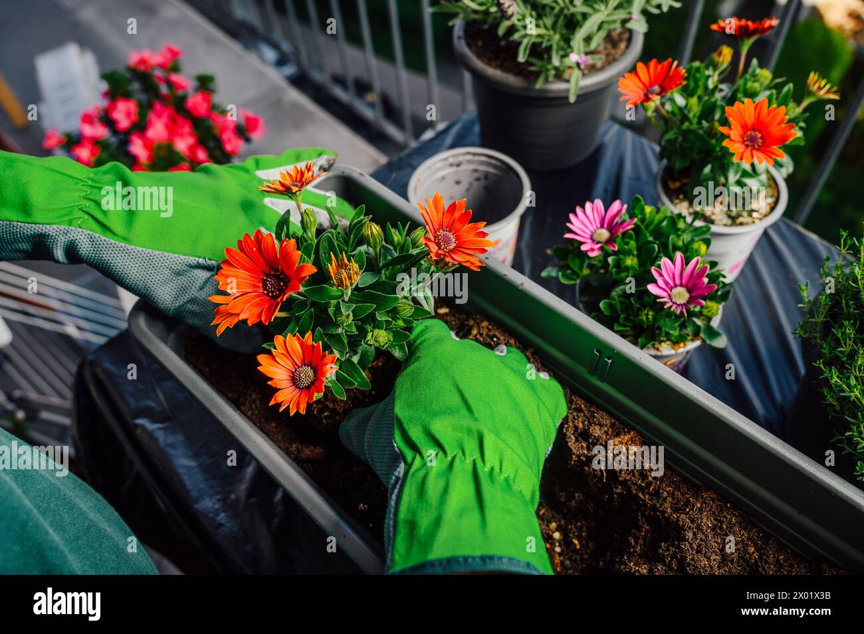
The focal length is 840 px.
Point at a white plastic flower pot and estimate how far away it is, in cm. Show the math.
Position in the image: (666, 351)
Edge pixels: (576, 306), (692, 351)
Span in the image = √((692 − 576)² + (351 − 306)²) = 124 px
Physical span ≈ 10.4 cm
Distance from the camera = focal length × physical span / span in the image = 840 × 10.4 / 124 = 70.5 cm
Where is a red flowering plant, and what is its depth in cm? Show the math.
Position in the image: (339, 288)
Edge pixels: (218, 331), (484, 222)
Span in the image = √((484 − 218)² + (331 − 222)²) = 287 px
Physical span ≈ 21.5 cm
Distance from the camera = focal length × physical span / span in the image = 840 × 21.5 / 287 = 62.9 cm
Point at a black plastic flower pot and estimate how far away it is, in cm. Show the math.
Position in the image: (541, 108)
Edge pixels: (477, 104), (608, 111)
Span in the image = √((608 − 477)² + (111 − 104)²) = 131 px
Physical span ≈ 13.9 cm
Distance from the camera = focal length × physical span / span in the image = 840 × 13.9 / 131 = 89.1 cm
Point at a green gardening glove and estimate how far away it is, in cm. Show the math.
Position in the image: (460, 456)
Edge pixels: (441, 321), (466, 572)
Span in the image = √((466 − 441)² + (572 − 321)²) = 252 px
Physical span ≈ 18.3 cm
Distance from the camera = focal length × physical span / span in the image = 840 × 18.3 / 252 = 61.0 cm
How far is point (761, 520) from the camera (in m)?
0.636
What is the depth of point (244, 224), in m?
0.708
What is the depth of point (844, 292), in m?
0.653
